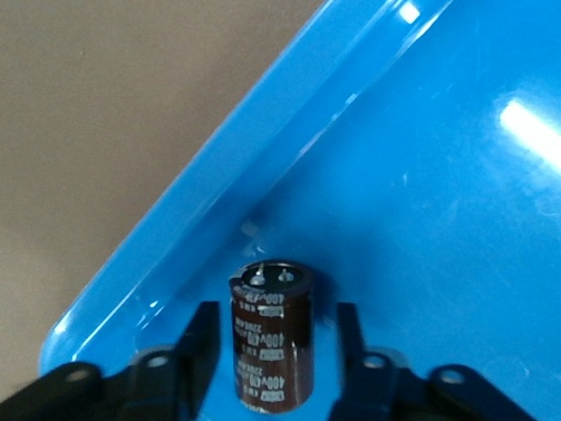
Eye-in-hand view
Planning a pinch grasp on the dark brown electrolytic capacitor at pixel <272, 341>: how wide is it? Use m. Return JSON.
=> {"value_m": 0.024}
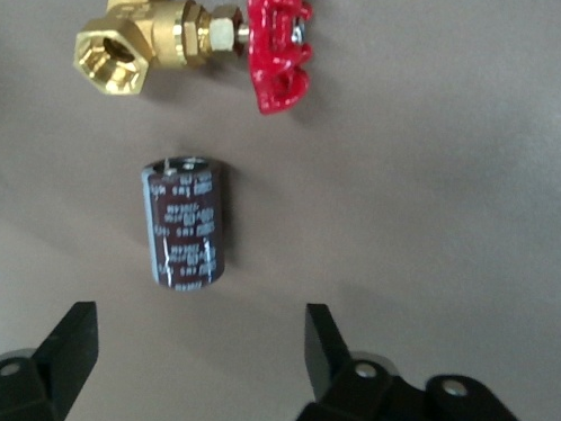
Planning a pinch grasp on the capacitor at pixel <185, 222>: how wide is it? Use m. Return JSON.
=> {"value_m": 0.029}
